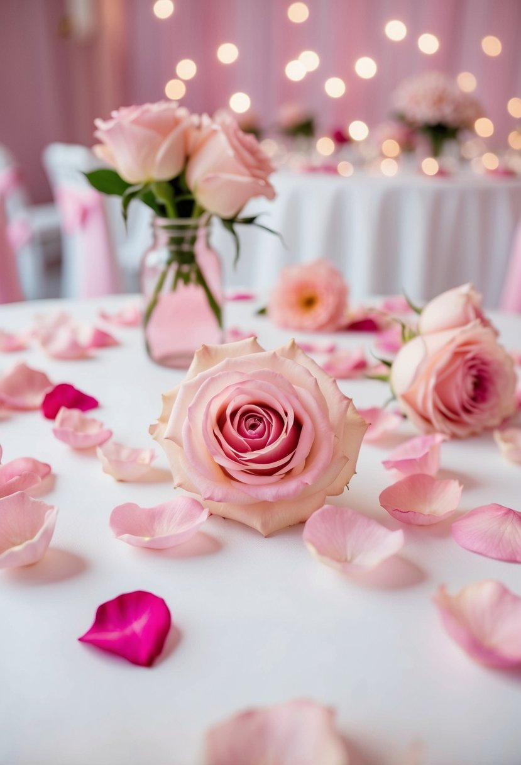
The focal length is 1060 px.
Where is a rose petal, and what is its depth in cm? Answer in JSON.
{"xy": [349, 539], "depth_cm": 58.5}
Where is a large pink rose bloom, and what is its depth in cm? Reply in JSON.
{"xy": [259, 435], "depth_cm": 58.8}
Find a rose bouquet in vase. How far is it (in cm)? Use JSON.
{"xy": [183, 211], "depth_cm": 84.3}
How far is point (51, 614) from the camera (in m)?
0.55
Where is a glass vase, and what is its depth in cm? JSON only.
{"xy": [180, 291], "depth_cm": 86.5}
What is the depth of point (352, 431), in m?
0.60
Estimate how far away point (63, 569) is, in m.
0.58
